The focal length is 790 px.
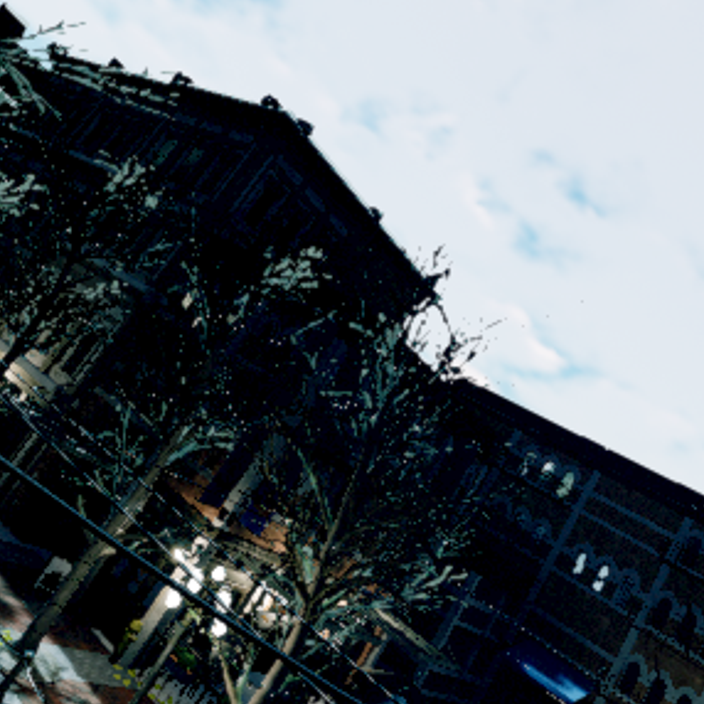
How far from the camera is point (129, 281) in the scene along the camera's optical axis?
24434mm

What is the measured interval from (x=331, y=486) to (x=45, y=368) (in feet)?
31.5

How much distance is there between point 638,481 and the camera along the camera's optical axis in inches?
1237

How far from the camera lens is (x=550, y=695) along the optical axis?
99.0 feet

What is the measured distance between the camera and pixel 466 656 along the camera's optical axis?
29950mm

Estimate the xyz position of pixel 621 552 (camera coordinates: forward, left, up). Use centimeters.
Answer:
(3069, -1064, -768)

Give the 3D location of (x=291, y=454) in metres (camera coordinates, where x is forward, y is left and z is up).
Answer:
(19.46, 1.30, -2.35)

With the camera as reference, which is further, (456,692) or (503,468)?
(503,468)

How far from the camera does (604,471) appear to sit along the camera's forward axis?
32240mm

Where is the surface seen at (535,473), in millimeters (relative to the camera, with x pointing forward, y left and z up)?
(33764, -8028, -5090)

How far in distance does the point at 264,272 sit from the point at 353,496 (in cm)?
700

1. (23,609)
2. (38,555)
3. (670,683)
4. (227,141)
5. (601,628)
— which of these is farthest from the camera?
(601,628)

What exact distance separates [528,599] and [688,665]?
622 cm

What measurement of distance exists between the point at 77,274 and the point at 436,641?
671 inches

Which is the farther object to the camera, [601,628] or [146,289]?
[601,628]

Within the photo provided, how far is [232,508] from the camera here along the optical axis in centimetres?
1944

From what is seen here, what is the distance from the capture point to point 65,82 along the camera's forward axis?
1323 inches

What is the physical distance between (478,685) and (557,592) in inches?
184

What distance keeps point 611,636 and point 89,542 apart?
68.2ft

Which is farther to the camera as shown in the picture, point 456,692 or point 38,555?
point 456,692

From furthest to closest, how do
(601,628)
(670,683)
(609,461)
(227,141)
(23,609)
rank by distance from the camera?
(609,461)
(601,628)
(670,683)
(227,141)
(23,609)

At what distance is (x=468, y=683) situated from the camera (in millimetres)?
30980

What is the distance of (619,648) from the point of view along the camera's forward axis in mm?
29413
